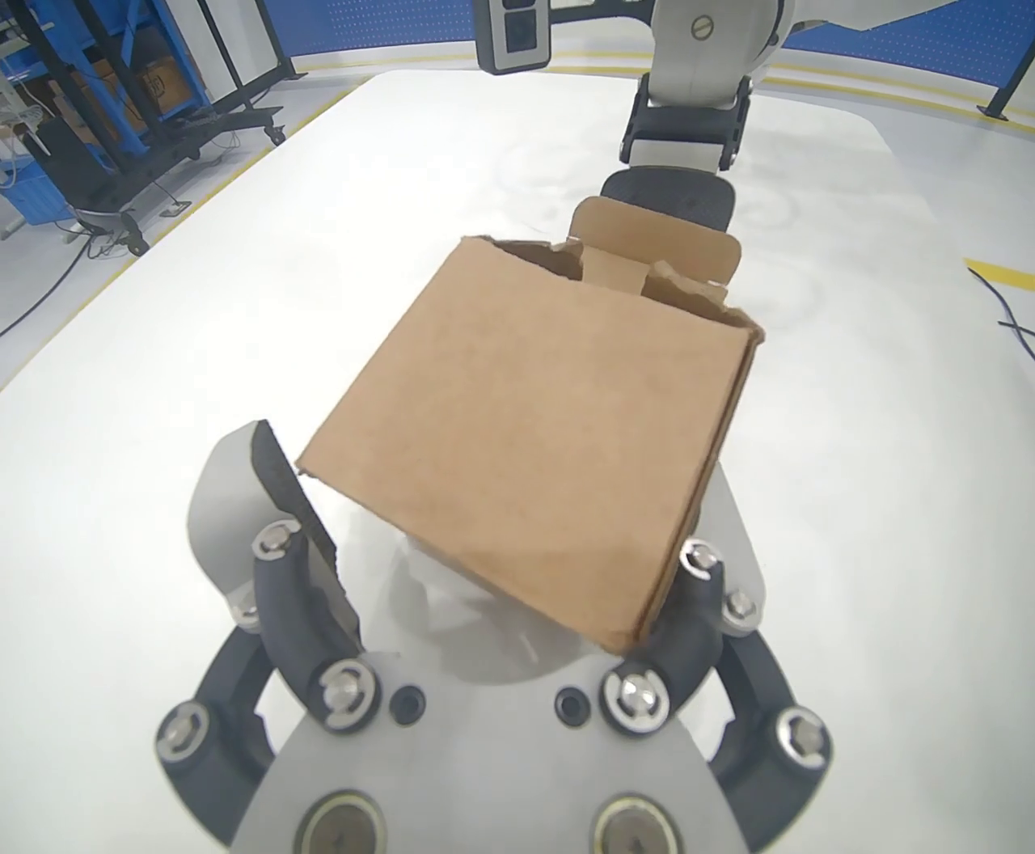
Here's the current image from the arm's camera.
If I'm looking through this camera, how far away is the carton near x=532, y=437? 9 centimeters
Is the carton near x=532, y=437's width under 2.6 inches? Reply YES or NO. NO
